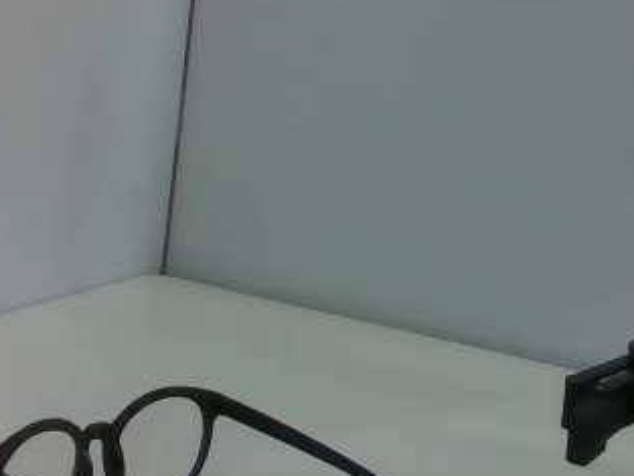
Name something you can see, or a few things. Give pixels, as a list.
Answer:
- glasses (126, 472)

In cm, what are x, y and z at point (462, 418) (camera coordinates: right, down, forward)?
(9.0, 11.2, 75.4)

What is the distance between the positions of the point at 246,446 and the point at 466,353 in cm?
30.3

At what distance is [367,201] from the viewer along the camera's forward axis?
95.6 cm

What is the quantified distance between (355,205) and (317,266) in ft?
0.192

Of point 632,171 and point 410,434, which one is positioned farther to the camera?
point 632,171

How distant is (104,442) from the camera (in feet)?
1.708

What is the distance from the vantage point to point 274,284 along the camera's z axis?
98.9 centimetres

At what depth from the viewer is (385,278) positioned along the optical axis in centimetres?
95.8

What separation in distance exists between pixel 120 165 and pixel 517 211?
0.975ft

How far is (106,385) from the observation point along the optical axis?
71.0 centimetres

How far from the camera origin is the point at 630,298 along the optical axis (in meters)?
0.903

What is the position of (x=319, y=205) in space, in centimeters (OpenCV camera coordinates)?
(0.2, -2.5, 97.0)

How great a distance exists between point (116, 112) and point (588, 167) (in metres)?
0.344

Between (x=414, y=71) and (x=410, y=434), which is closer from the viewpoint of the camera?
(x=410, y=434)

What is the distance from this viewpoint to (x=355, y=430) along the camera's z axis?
0.698m

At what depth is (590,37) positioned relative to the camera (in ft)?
2.906

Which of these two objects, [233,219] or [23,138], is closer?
[23,138]
